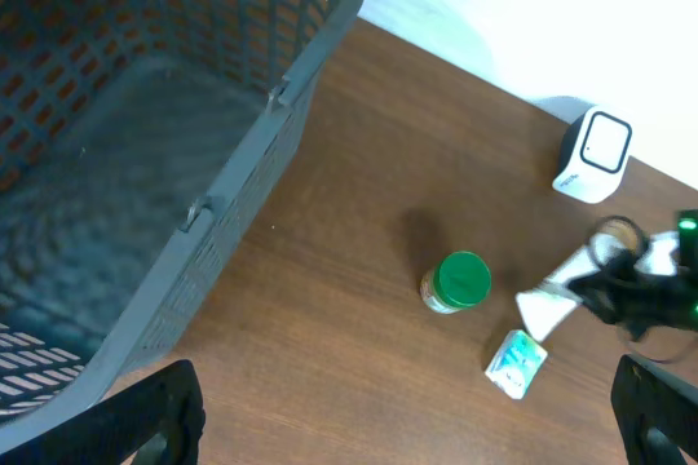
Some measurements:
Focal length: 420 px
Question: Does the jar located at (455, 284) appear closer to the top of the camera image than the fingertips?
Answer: Yes

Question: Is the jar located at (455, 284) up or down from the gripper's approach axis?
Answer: Down

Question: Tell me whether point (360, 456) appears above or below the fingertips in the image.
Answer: Below

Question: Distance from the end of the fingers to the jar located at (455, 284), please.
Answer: Around 40.9 centimeters

